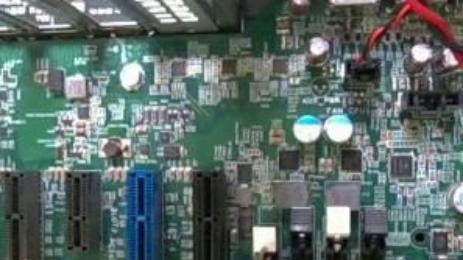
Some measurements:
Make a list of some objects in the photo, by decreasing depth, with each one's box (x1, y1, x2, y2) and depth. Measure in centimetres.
- black expansion slot: [64, 171, 103, 252]; 19.1 cm
- silver capacitor: [307, 36, 332, 67]; 17.6 cm
- silver capacitor: [404, 44, 435, 75]; 17.1 cm

